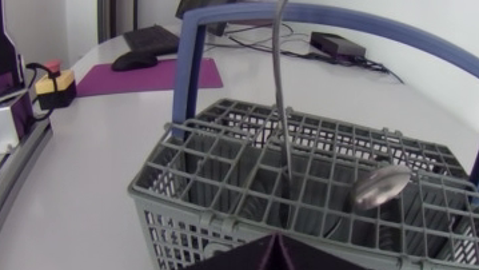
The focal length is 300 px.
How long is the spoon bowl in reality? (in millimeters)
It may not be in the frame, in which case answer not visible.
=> About 35mm
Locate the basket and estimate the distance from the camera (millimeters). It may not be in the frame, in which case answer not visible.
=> (211,190), 163mm
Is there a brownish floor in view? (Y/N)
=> N
